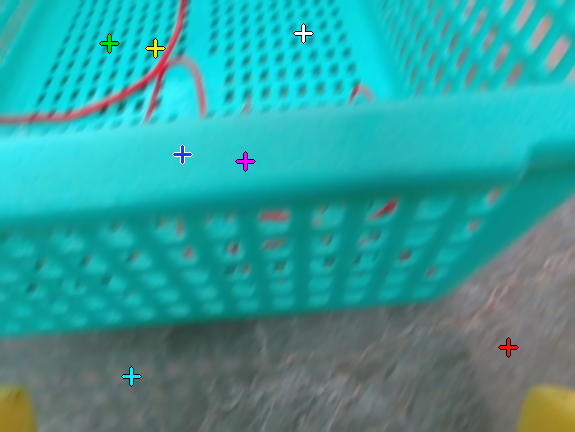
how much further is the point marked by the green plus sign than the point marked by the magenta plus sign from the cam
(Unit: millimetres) 221
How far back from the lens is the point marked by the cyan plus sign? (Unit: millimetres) 153
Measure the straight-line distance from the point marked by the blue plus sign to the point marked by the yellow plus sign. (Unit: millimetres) 239
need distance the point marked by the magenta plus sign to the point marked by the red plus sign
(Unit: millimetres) 128
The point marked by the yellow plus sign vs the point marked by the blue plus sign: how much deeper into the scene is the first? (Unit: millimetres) 214
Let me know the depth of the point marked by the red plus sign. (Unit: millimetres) 154
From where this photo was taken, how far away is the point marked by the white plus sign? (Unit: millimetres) 278
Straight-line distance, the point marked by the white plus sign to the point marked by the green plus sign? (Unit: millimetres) 113
